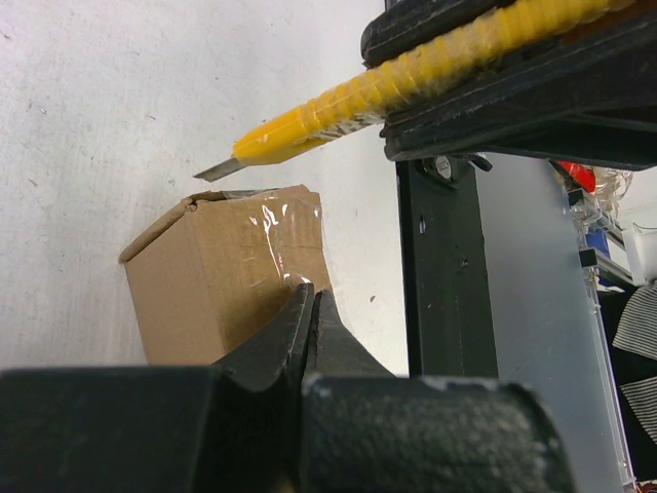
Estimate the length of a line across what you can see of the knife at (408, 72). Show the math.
Real size ≈ 1.0 cm
Opposite edges: (400, 56), (419, 96)
Size in the image = √((419 - 400)² + (96 - 56)²) = 44 px
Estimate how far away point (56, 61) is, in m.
0.199
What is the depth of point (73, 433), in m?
0.031
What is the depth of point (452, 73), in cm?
9.3
